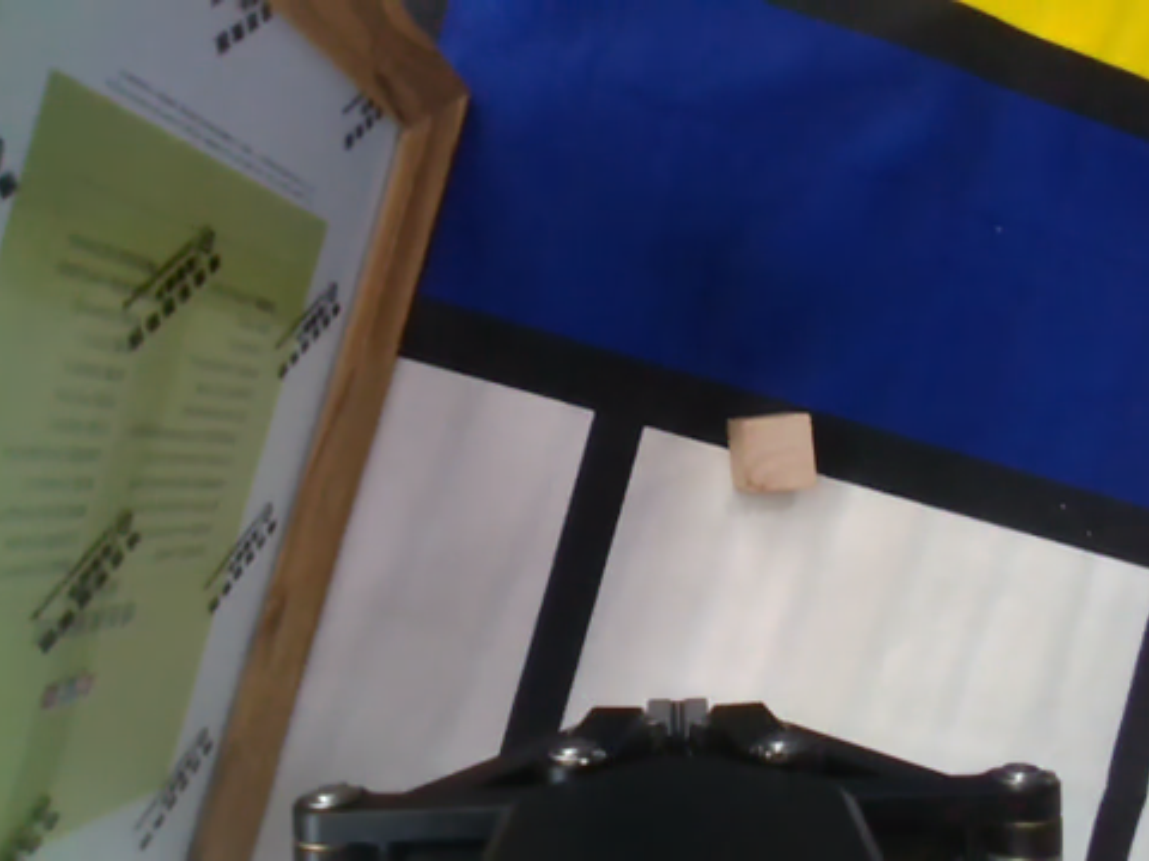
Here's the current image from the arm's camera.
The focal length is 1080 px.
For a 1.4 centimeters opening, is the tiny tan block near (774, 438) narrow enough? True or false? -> False
